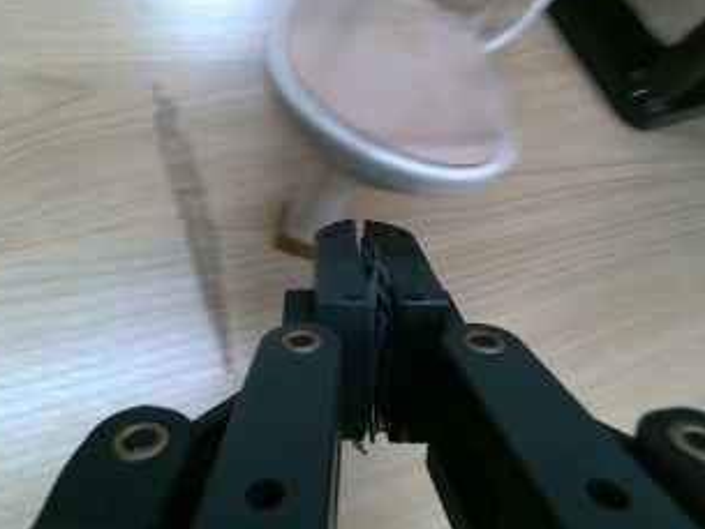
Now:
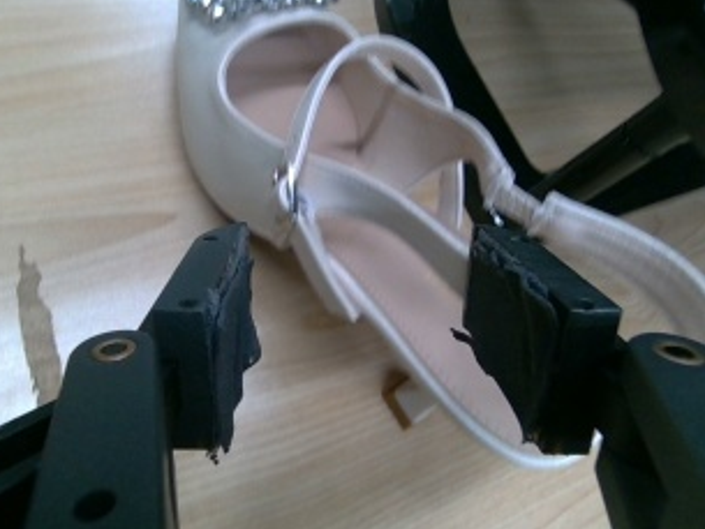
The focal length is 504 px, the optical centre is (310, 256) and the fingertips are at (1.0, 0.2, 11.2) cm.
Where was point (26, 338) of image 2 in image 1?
[168, 167]
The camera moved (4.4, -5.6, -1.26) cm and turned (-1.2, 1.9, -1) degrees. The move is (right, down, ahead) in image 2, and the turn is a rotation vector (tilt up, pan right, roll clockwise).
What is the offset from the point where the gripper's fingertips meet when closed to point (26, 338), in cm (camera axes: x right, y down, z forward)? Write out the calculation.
Match in image 1: (168, 167)
Lens distortion: small
Corrected for the turn = (168, 167) rotated by (1.2, -1.9, 1) degrees = (151, 152)
Shift in y = 152 - 338 = -186 px
Pixels from centre = 152 - 256 = -104 px
Depth = (focal length * move down - pixels from centre * move ahead) / shift = (504 * (-5.6) - (-104) * (-1.26)) / (-186) = (-2822.4 - 131.04) / (-186) = -2953.44 / (-186) = 15.9 cm
Right of the camera = (x - centre x) * depth / focal length = (26 - 310) * 15.9 / 504 = -9.0 cm
Down from the camera = (y - centre y) * depth / focal length = (338 - 256) * 15.9 / 504 = 2.6 cm
Offset = (right, down, depth) - fingertips = (-9.0, 2.6, 15.9) - (1.0, 0.2, 11.2) = (-10.0, 2.4, 4.7) cm
Would the fingertips close on that exact spot? no
